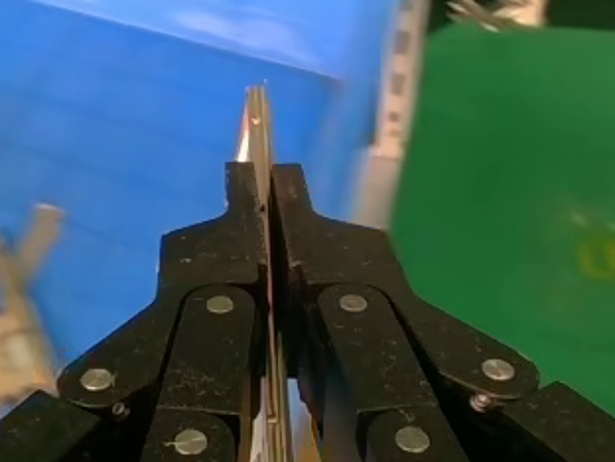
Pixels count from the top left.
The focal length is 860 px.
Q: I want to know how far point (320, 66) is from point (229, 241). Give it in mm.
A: Looks like 286mm.
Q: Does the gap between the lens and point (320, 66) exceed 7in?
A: yes
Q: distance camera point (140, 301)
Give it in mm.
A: About 319mm from the camera.
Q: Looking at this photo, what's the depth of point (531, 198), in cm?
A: 72.2cm, roughly.
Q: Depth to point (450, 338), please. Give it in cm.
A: Maybe 11.4cm.
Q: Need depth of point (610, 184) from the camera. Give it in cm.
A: The camera is 72.9cm from point (610, 184).
